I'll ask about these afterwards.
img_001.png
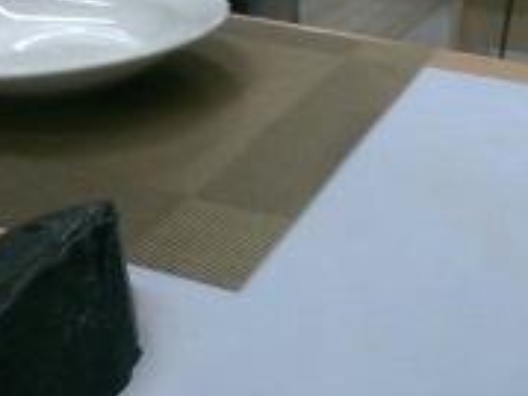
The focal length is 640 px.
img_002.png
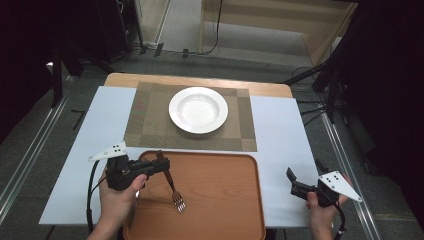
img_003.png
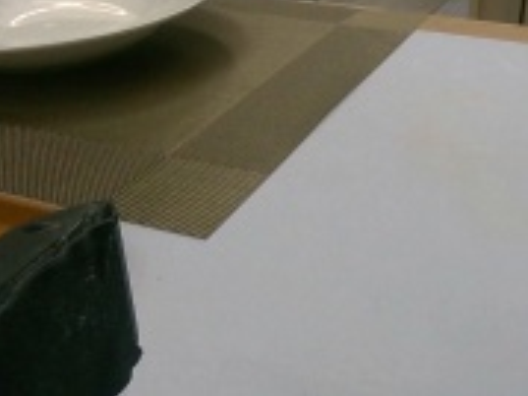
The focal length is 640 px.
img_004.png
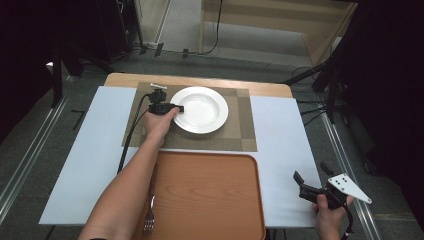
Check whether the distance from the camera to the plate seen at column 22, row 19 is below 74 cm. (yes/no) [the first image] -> yes
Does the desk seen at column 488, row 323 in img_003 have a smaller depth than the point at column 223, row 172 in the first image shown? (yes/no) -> yes
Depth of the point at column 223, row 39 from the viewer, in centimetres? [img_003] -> ~44.7 cm
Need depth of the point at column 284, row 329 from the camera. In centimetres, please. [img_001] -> ~22.6 cm
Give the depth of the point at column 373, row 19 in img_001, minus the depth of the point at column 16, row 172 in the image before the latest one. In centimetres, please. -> 251.7 cm
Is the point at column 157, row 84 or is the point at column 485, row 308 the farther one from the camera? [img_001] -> the point at column 157, row 84
